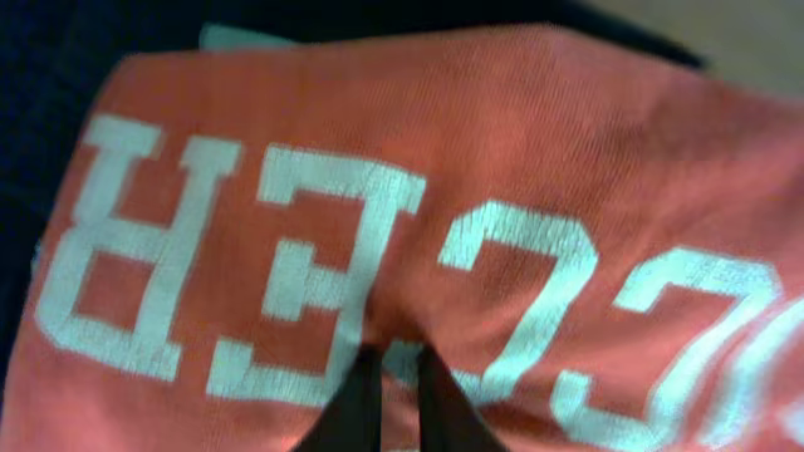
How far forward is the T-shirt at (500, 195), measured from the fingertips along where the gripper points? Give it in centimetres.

approx. 1.3 cm

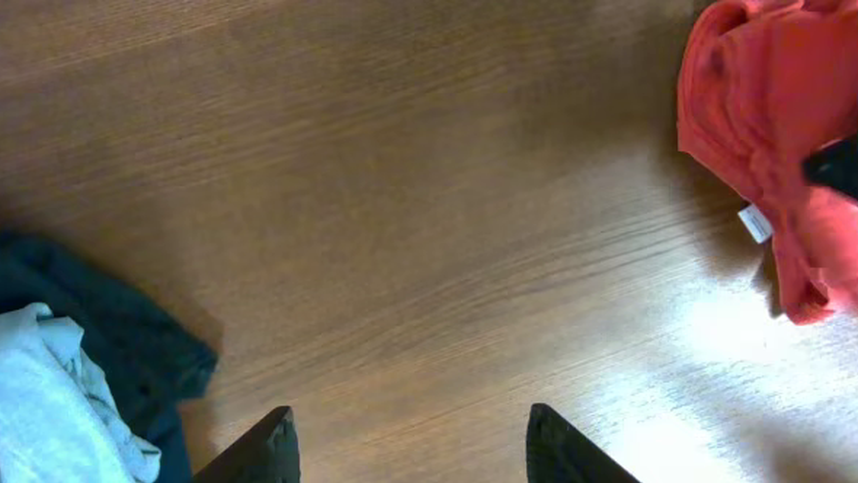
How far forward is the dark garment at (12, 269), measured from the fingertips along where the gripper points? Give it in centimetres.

approx. 17.6 cm

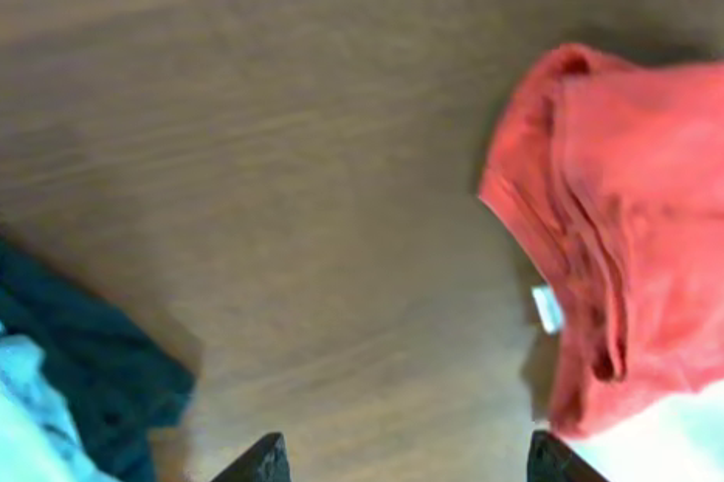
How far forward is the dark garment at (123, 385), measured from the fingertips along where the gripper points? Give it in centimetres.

approx. 16.9 cm

